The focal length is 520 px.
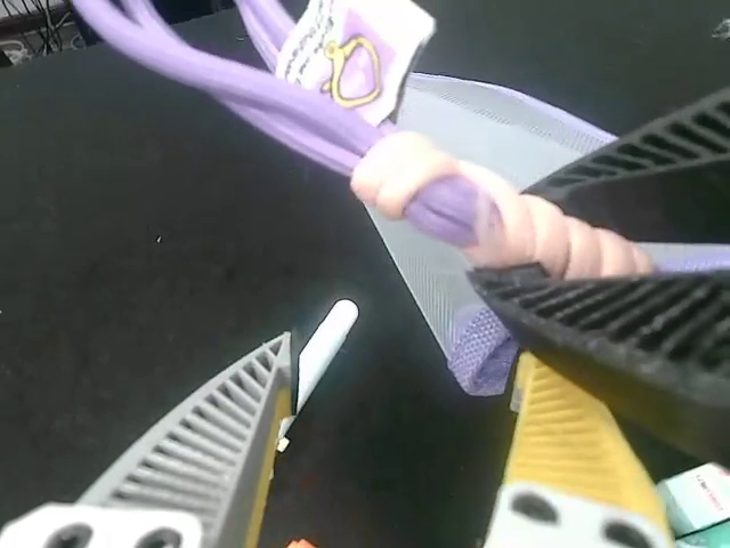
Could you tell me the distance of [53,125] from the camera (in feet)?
1.164

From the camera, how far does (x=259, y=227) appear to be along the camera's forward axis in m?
0.279

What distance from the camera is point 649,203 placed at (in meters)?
0.096

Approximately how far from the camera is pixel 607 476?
0.081 m

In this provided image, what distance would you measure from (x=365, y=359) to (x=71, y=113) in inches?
11.15

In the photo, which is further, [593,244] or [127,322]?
[127,322]

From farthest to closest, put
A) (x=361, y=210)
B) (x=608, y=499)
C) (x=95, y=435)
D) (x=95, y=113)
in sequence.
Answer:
(x=95, y=113) > (x=361, y=210) > (x=95, y=435) > (x=608, y=499)

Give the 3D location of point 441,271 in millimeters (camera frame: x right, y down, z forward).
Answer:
(43, 2, 247)

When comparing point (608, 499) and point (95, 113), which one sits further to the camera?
point (95, 113)

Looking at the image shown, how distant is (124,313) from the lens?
250 millimetres

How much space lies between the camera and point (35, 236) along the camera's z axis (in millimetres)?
288

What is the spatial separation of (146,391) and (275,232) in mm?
101

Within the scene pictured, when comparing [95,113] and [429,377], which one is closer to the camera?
[429,377]

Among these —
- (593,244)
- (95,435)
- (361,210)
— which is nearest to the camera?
(593,244)

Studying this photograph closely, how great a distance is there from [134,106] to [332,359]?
248 millimetres

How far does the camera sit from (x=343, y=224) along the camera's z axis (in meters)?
0.277

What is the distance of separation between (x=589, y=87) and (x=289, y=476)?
0.307 meters

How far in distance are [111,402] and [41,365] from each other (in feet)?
0.139

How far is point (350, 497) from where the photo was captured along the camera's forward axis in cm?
19.0

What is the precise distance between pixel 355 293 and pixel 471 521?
0.352 feet

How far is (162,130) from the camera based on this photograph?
34.2 centimetres

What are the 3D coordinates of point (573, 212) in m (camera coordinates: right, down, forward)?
(0.044, -0.011, 0.103)

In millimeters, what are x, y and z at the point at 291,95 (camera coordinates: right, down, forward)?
(-12, -35, 105)
